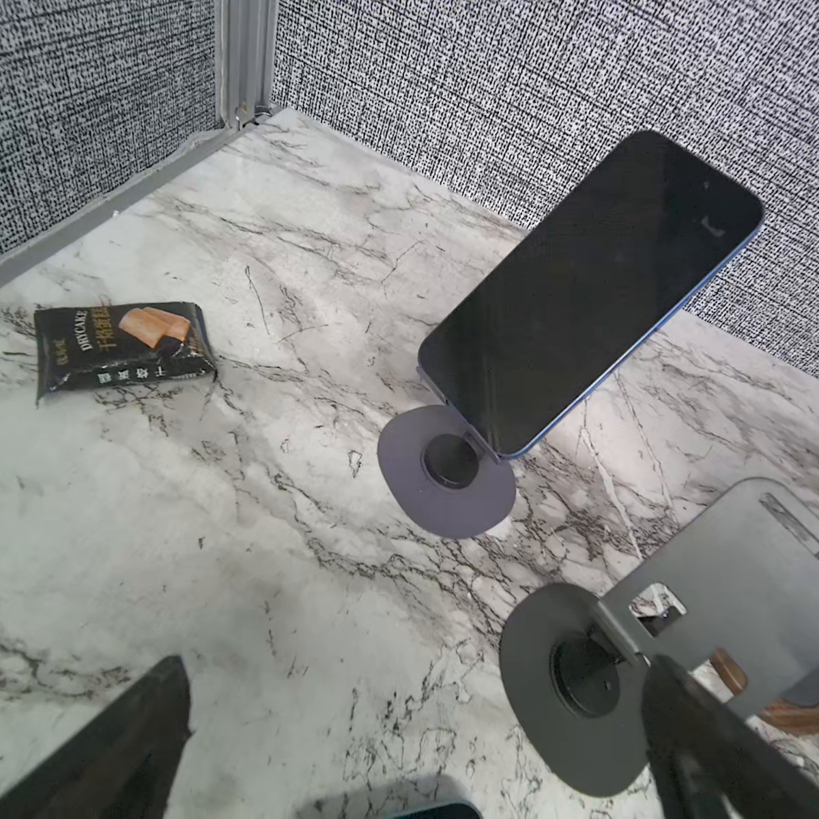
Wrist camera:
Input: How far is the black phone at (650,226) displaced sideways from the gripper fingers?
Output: 10.3cm right
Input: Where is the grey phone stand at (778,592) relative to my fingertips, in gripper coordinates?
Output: 12.7cm right; 3.3cm down; 5.3cm forward
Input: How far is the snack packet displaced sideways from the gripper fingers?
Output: 14.0cm left
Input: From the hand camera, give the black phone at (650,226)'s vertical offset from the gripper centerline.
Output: 6.8cm up
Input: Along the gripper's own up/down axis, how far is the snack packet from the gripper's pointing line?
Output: 1.8cm up
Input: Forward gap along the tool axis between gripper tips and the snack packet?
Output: ~14.7cm
